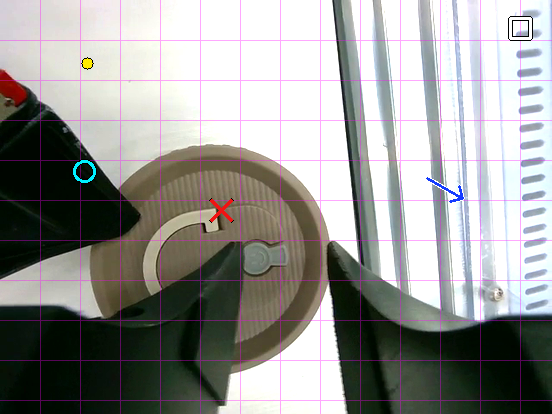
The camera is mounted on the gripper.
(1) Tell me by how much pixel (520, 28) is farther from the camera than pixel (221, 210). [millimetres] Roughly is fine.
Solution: Roughly 39 millimeters
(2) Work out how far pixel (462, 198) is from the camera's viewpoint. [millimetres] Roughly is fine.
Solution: Roughly 206 millimeters
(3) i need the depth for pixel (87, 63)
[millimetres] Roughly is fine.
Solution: Roughly 156 millimeters
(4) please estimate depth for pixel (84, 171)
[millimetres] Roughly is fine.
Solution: Roughly 111 millimeters
